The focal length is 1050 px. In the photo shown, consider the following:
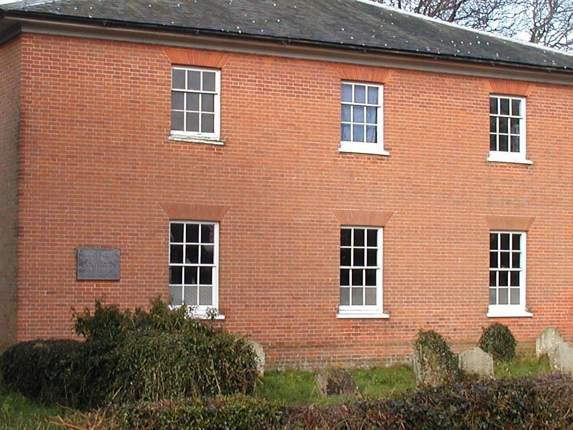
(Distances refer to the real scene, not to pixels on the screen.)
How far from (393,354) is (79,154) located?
7.98 metres

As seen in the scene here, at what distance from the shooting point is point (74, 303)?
774 inches

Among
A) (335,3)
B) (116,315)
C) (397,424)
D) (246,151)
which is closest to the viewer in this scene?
(397,424)

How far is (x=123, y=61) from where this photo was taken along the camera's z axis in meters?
20.2

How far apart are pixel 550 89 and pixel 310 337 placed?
8354mm

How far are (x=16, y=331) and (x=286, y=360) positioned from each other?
5483 mm

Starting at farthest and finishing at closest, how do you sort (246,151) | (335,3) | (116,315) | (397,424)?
(335,3) → (246,151) → (116,315) → (397,424)

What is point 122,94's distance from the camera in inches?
798

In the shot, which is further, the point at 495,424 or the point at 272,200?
the point at 272,200

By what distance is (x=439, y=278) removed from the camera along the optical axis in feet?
76.1

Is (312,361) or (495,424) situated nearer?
(495,424)

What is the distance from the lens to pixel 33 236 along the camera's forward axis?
63.8 ft

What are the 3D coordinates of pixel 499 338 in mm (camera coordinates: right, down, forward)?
(4580, 2653, 22857)

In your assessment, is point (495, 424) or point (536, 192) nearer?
point (495, 424)

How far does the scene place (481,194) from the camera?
23.8 m

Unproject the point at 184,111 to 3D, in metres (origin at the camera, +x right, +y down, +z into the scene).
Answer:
(-2.05, -2.07, 20.96)

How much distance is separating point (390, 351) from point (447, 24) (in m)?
8.96

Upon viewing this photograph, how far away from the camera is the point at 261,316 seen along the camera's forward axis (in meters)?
21.3

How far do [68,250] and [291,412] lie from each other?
39.5 feet

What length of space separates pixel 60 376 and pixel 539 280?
493 inches

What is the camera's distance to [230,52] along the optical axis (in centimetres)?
2118

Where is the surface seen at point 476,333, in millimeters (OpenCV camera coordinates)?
(4217, 2635, 23616)

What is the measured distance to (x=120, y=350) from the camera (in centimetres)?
1563
